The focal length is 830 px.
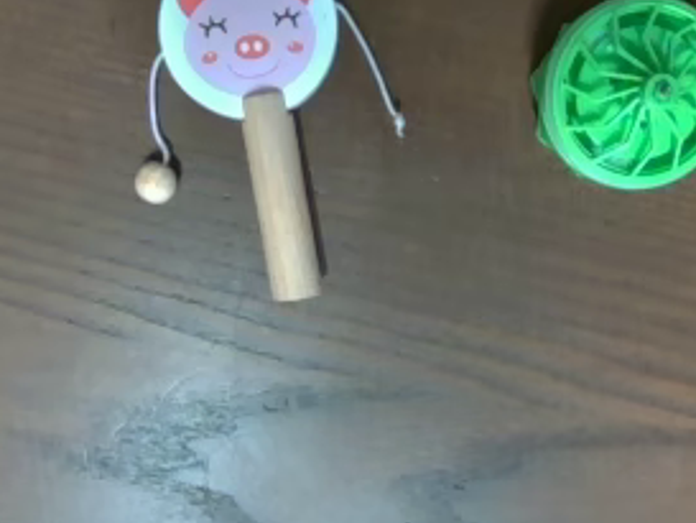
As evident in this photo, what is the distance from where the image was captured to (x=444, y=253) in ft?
0.83

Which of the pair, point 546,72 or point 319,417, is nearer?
point 546,72

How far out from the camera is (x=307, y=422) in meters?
0.26

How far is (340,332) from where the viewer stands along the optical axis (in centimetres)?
25.6

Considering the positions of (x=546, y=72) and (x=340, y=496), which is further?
(x=340, y=496)

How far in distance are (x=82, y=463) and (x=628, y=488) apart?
17.6 centimetres

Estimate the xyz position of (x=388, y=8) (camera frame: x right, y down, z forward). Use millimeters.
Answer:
(12, -73, 242)

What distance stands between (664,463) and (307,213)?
142 millimetres

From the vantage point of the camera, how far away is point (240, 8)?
0.23 m

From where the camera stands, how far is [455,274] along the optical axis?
25.5 cm

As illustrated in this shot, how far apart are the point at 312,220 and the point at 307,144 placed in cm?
2.3

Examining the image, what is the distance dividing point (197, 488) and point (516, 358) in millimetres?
109

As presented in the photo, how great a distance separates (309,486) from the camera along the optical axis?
10.36 inches

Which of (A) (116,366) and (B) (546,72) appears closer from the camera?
(B) (546,72)

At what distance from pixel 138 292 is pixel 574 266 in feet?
0.44

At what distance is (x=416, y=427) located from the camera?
262 millimetres

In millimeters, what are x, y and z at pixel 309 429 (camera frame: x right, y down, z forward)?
(-12, 53, 260)

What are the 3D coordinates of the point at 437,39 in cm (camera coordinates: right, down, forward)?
(2.6, -6.4, 24.4)

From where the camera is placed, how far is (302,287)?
23.7cm

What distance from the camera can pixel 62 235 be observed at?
0.810ft

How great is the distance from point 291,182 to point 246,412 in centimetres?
7.5
